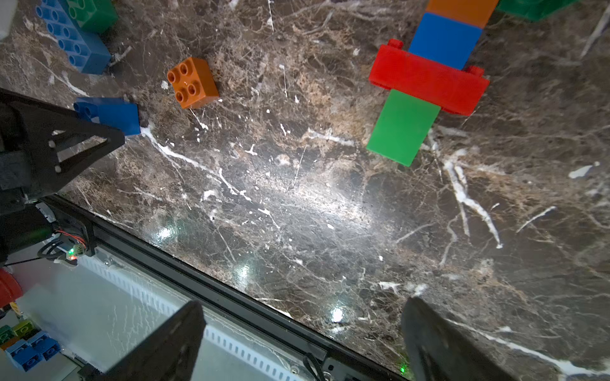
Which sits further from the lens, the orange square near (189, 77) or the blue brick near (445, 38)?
orange square

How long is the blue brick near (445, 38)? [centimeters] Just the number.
3.2

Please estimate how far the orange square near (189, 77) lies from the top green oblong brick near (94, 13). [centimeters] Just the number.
11.4

